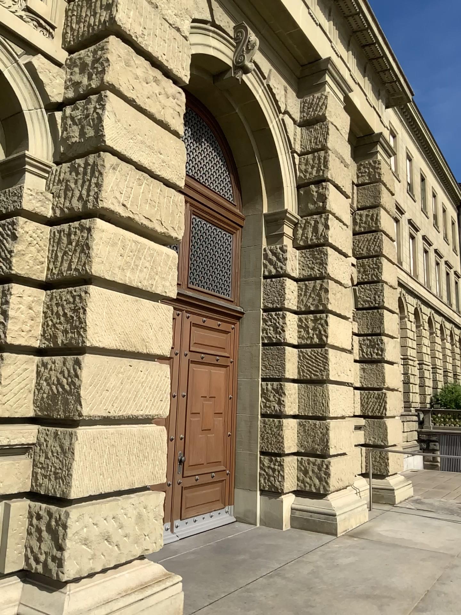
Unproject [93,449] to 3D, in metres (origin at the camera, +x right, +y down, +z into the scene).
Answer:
(-0.96, 1.05, 3.61)

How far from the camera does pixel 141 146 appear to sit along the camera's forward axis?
13.6 ft

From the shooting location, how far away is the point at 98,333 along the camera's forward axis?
3736mm

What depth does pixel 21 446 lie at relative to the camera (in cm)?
359

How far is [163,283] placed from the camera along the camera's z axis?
4281mm

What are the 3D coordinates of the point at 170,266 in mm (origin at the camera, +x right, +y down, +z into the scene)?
(-508, -294, 4395)

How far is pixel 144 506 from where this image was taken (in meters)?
3.87

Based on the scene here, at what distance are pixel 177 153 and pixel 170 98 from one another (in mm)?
505

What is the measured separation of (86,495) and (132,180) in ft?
7.72

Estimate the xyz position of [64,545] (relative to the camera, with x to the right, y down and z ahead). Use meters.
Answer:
(-1.08, 1.59, 3.34)

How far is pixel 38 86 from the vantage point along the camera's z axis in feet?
13.4

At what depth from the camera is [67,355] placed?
3.71 metres

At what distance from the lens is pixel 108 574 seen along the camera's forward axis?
11.7 ft

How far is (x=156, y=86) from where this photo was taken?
4457 millimetres

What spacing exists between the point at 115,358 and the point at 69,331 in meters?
0.38

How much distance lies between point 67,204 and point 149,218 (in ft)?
2.09

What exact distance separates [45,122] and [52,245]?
1.04 meters
